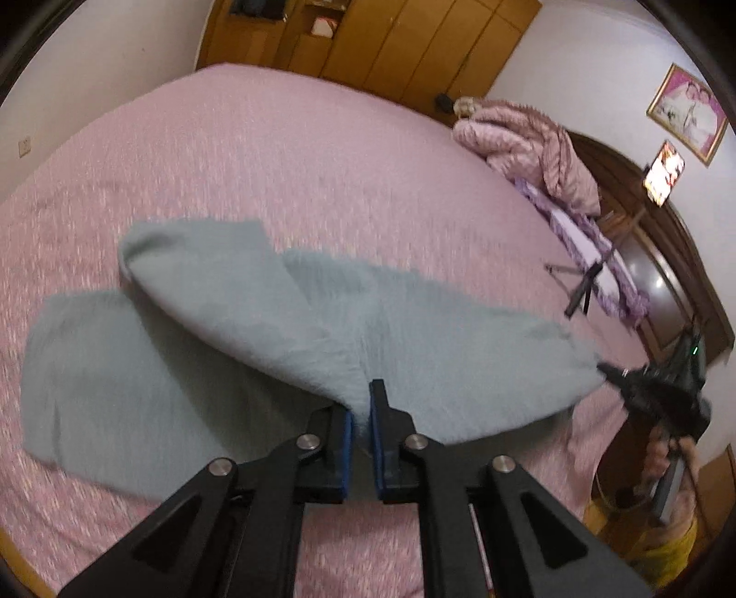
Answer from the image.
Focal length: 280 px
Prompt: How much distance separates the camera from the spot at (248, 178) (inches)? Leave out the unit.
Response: 12.8

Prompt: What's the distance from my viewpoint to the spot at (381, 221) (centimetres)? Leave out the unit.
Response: 37.2

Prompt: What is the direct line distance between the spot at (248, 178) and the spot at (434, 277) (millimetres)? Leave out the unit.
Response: 276

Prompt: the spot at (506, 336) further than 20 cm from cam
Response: Yes.

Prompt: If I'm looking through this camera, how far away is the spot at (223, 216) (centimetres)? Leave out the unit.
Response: 26.8

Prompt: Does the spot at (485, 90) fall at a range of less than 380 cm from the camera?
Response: Yes.

